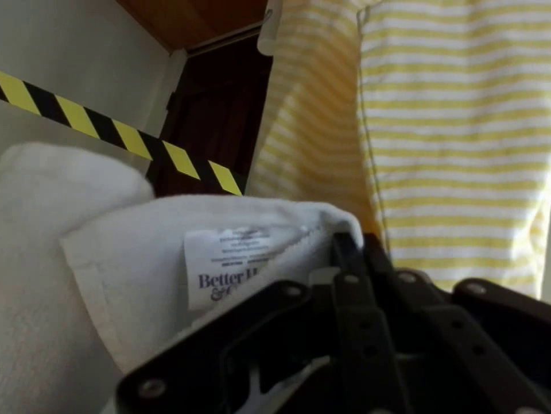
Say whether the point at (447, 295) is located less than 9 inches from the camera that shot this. yes
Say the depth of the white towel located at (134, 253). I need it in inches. 6.1
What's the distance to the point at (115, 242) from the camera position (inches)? 6.0
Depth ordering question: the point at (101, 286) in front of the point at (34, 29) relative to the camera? yes
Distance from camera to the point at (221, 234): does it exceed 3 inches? yes
